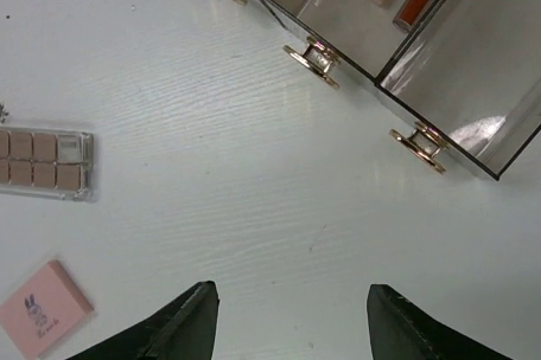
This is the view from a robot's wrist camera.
Operator: If the photo were rotated 360 degrees, which side would the compact end up on, left or right?
Robot: left
Operator: If you crop this photo from the bottom edge upward, is the palette the last of the two to be cut away, compared with the compact?
Robot: yes
Operator: Picture a shutter sliding up over the image from the bottom. Which gets covered first: the palette or the compact?
Robot: the compact
Operator: To fix the centring error on the compact, should the camera be rotated right or left?
Robot: left
